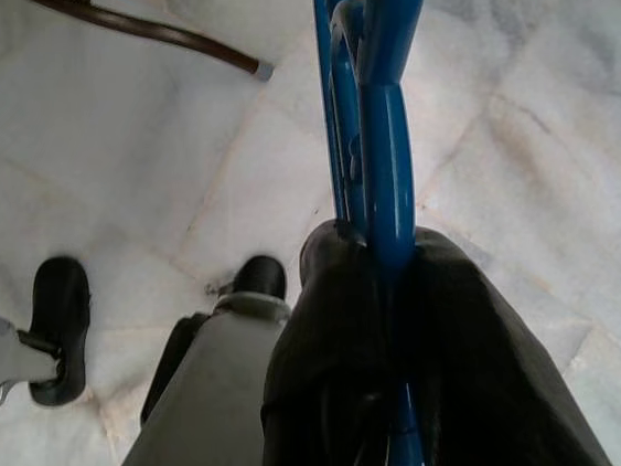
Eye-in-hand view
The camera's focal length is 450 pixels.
Any idea how far the surface at 107,251 is from the surface at 521,64?
1: 150.6 in
2: 25.4 in
3: 45.9 in
4: 83.2 in
Answer: 2
How much is the distance from the surface at 300,310 to the surface at 620,296?
1: 64.4 in
2: 30.2 in
3: 292.8 in
4: 137.4 in
Answer: 2
In the actual world, the surface at 351,50 is how far from the surface at 605,367?
1: 30.5 in
2: 126.0 in
3: 62.0 in
Answer: 1
I want to know how far the surface at 605,367 is from the camera.
1: 26.5 in
2: 13.9 in
3: 7.3 in
4: 50.4 in
Answer: 1
